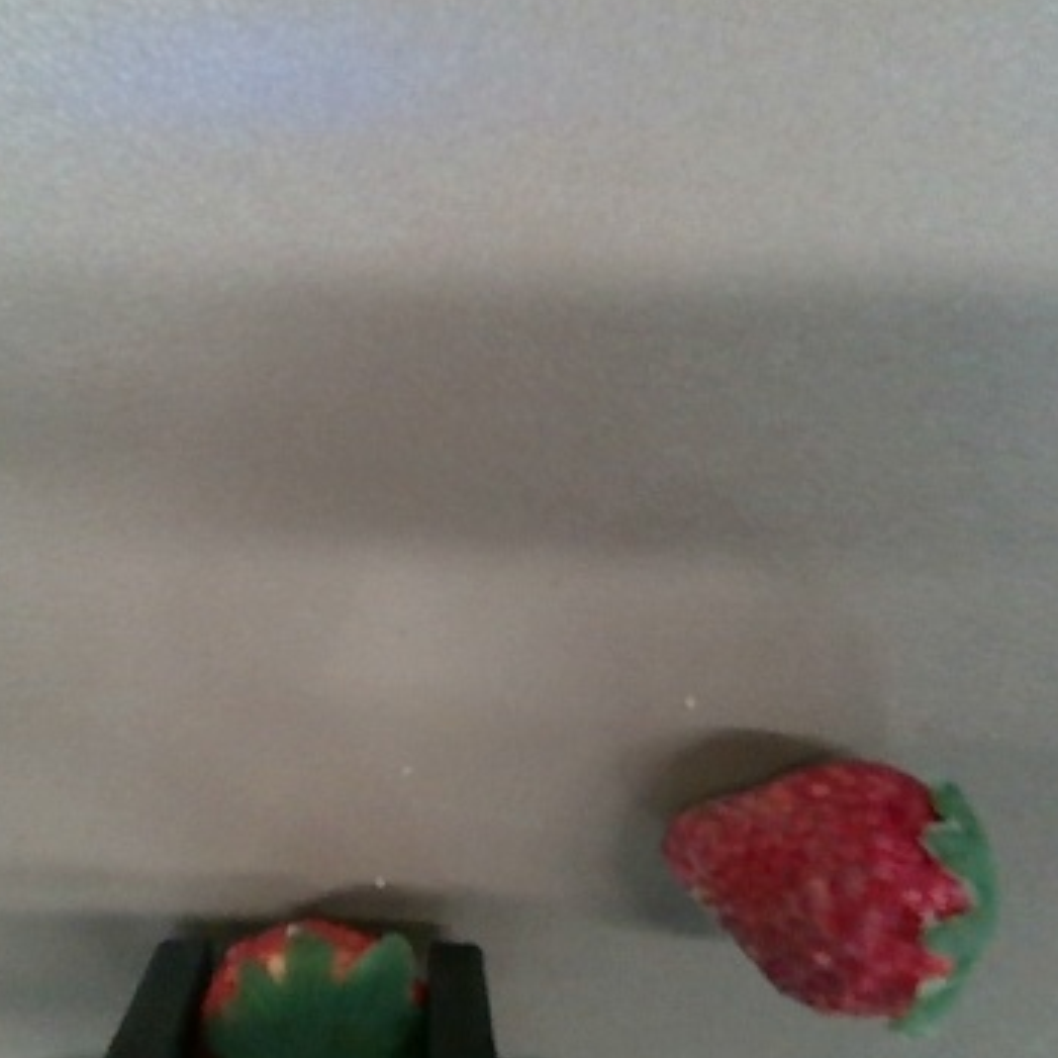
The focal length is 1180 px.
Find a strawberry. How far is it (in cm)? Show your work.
Location: (850, 871)
Edge pixels: (672, 830), (989, 931)
Size in the image = sqrt((989 - 672)^2 + (931 - 830)^2) = 333 px
True size: about 3.7 cm
Distance = focal length * true size / size in the image = 1180 * 3.7 / 333 = 13.1 cm
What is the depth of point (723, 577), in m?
0.143
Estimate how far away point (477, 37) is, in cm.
12.3
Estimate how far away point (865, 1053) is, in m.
0.167
